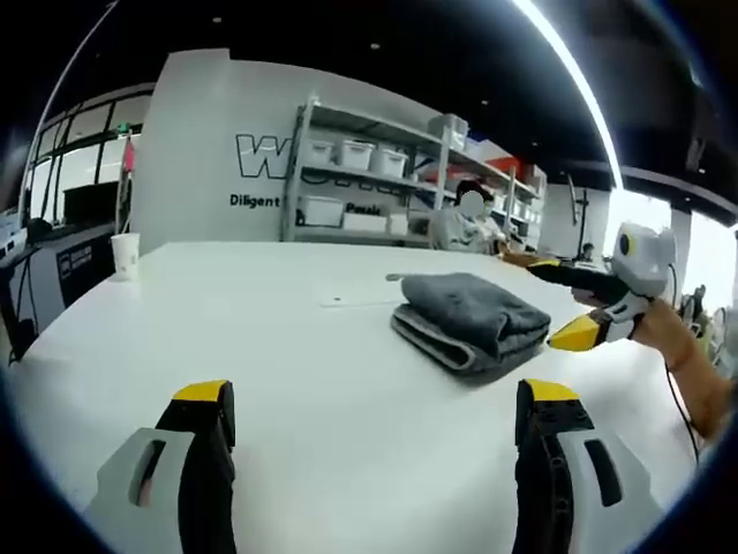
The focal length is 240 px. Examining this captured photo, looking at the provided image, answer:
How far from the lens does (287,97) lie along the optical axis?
77.74 inches

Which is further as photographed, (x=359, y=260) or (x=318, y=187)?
(x=318, y=187)

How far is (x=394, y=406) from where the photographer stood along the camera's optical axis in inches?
6.92

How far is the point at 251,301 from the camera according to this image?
332mm

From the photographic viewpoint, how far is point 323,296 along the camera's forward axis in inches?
15.83

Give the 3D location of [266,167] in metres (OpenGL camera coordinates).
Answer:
(-1.086, 1.113, -2.142)

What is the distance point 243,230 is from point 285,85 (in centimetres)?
164.8

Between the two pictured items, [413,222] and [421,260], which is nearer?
[421,260]

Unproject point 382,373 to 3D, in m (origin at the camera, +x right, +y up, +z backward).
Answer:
(0.008, -0.090, -0.220)

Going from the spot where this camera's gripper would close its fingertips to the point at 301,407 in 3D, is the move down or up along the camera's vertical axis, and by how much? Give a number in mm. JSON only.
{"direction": "down", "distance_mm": 47}

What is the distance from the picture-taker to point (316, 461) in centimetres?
11.6

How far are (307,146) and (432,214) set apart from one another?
4.077ft

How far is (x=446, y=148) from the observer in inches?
92.81

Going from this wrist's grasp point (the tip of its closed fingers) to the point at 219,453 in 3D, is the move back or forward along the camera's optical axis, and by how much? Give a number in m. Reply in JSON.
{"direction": "back", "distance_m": 0.066}

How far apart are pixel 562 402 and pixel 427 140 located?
2816 millimetres

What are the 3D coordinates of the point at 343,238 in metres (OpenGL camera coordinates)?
(-0.346, 0.441, -2.707)

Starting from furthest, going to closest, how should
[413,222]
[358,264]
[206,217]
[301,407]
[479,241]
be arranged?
1. [413,222]
2. [206,217]
3. [479,241]
4. [358,264]
5. [301,407]

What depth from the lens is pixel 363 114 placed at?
74.63 inches

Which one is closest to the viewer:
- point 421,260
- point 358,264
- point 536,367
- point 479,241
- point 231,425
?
point 231,425

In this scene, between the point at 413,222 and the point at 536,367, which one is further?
the point at 413,222

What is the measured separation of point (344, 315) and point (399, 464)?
0.769 ft

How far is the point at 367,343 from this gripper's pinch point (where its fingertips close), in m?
0.149

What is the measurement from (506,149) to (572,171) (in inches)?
70.55

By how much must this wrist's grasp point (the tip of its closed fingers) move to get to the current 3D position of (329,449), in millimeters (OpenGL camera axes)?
(-26, -59, -3)

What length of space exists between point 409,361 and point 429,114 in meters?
3.650

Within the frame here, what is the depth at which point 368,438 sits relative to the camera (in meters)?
0.141

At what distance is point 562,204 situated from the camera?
4.433 metres
